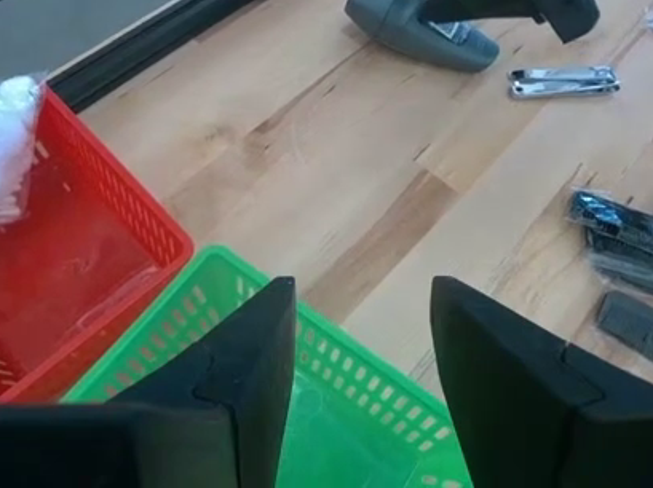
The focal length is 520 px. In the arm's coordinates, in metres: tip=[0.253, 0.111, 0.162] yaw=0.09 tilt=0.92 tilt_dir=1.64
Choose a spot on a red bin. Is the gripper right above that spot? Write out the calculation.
Red bin: at (51, 281)
Where the gripper would land: (337, 433)
Offset right in the picture: about -0.158 m
Offset up in the picture: about 0.076 m
Picture right, in the arm's axes = (cos(yaw), sin(yaw)) = (cos(0.09), sin(0.09)) = (0.996, 0.090)
Picture up, in the arm's axes = (-sin(yaw), cos(yaw)) = (-0.090, 0.996)
Move = offset right * picture right + offset up * picture up = -0.158 * (0.996, 0.090) + 0.076 * (-0.090, 0.996) = (-0.164, 0.061) m
Goal = tip + move = (0.253, 0.111) + (-0.164, 0.061) = (0.089, 0.172) m
Distance to move = sqrt((-0.164)^2 + 0.061^2) = 0.175 m
Lined up (within 0.02 m)? 0.175 >= 0.02, so no
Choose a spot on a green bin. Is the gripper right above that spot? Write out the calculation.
Green bin: at (337, 394)
Where the gripper would land: (337, 433)
Offset right in the picture: about 0.000 m
Offset up in the picture: about 0.016 m
Picture right, in the arm's axes = (cos(yaw), sin(yaw)) = (cos(0.09), sin(0.09)) = (0.996, 0.090)
Picture up, in the arm's axes = (-sin(yaw), cos(yaw)) = (-0.090, 0.996)
Move = offset right * picture right + offset up * picture up = 0.000 * (0.996, 0.090) + 0.016 * (-0.090, 0.996) = (-0.001, 0.016) m
Goal = tip + move = (0.253, 0.111) + (-0.001, 0.016) = (0.252, 0.127) m
Distance to move = sqrt((-0.001)^2 + 0.016^2) = 0.016 m
Lined up (within 0.02 m)? 0.016 < 0.02, so yes
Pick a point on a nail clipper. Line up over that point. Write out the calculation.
Nail clipper: at (564, 78)
Where the gripper would land: (337, 433)
Offset right in the picture: about 0.168 m
Offset up in the picture: about 0.235 m
Picture right, in the arm's axes = (cos(yaw), sin(yaw)) = (cos(0.09), sin(0.09)) = (0.996, 0.090)
Picture up, in the arm's axes = (-sin(yaw), cos(yaw)) = (-0.090, 0.996)
Move = offset right * picture right + offset up * picture up = 0.168 * (0.996, 0.090) + 0.235 * (-0.090, 0.996) = (0.146, 0.249) m
Goal = tip + move = (0.253, 0.111) + (0.146, 0.249) = (0.399, 0.360) m
Distance to move = sqrt(0.146^2 + 0.249^2) = 0.289 m
Lined up already (within 0.02 m)? 0.289 >= 0.02, so no
